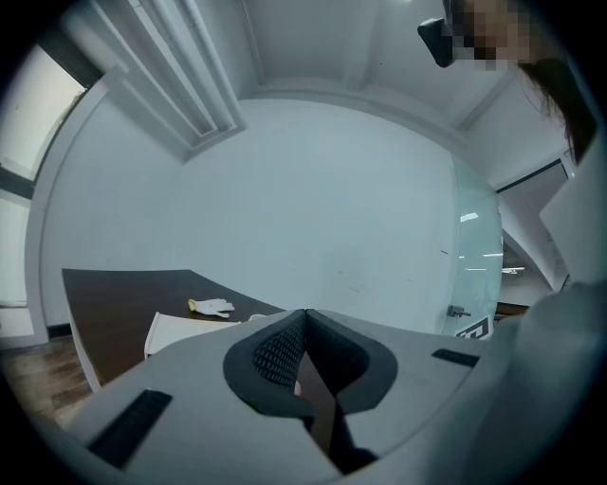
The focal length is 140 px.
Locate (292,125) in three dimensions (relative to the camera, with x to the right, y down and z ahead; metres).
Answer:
(-0.109, -1.035, 1.076)

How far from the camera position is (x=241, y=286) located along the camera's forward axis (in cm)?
88.5

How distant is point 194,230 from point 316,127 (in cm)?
133.2

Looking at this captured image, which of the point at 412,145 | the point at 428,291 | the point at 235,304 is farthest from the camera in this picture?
the point at 412,145

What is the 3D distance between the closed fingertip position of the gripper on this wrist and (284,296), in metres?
0.82

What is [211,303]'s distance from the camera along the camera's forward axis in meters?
0.57

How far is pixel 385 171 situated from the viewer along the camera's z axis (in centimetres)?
98.1

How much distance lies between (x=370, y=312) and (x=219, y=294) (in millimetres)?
941

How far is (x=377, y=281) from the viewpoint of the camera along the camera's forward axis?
86.8 cm

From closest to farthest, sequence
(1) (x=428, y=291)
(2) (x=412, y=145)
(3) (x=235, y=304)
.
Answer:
(3) (x=235, y=304) < (1) (x=428, y=291) < (2) (x=412, y=145)

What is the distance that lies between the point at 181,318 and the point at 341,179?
112.8cm

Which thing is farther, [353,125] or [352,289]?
[353,125]

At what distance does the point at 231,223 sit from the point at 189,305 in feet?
2.04

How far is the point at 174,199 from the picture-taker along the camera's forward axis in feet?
3.33

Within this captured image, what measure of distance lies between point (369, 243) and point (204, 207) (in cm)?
125.6

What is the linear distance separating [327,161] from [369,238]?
64.9 cm

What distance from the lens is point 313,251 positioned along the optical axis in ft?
2.96

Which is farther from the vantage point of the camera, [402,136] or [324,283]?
[402,136]

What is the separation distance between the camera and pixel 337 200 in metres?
0.95

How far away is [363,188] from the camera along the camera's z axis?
0.96 metres

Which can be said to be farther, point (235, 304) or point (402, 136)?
point (402, 136)

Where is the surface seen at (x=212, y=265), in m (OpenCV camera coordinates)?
(-0.654, 0.177, 0.914)

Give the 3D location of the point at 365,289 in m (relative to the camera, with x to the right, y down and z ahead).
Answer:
(0.394, 0.315, 0.862)

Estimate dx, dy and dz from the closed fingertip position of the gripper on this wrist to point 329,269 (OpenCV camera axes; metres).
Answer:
(0.148, 0.127, 0.774)

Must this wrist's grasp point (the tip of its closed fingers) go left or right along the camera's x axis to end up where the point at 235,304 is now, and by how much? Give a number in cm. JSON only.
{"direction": "left", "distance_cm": 37.0}

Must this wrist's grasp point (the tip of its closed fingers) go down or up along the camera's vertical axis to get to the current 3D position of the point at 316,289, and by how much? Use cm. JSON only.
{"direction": "down", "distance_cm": 25.0}

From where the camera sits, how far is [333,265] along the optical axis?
88.7cm
